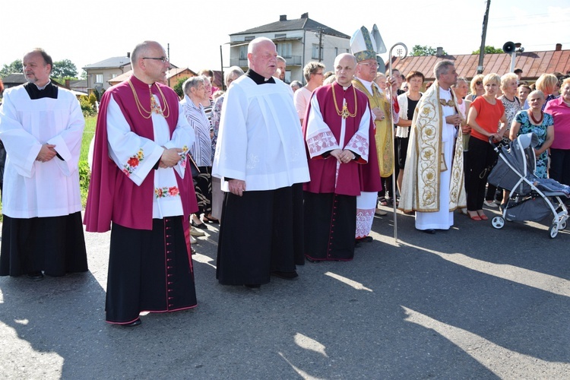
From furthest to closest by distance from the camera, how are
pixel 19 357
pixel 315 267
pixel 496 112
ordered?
pixel 496 112, pixel 315 267, pixel 19 357

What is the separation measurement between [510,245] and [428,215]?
103 centimetres

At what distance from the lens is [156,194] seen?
3.73 metres

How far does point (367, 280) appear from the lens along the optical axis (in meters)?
4.74

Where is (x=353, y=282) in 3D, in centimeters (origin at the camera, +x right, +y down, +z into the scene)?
(63, 85, 468)

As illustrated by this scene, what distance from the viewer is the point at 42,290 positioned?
171 inches

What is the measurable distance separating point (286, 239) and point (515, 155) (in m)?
3.74

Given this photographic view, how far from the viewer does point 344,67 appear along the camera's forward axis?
520 centimetres

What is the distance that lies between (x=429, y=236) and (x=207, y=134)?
3007mm

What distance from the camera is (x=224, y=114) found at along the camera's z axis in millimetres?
4273

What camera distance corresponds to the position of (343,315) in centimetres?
394

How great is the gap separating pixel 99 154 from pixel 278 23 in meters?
67.6

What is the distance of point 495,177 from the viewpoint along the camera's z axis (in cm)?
676

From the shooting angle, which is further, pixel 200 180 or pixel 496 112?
pixel 496 112

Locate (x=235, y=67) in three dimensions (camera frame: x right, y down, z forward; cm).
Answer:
(-64, -158, 654)

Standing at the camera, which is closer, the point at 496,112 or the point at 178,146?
the point at 178,146

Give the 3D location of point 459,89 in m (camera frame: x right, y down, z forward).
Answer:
(2.78, -1.60, 8.10)

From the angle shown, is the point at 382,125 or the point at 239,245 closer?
the point at 239,245

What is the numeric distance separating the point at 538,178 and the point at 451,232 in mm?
1423

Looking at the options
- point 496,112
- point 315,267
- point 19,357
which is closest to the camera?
point 19,357

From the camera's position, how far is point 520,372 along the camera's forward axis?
10.4 ft

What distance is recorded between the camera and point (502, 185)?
6.70 metres

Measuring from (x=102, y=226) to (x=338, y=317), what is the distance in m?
1.87
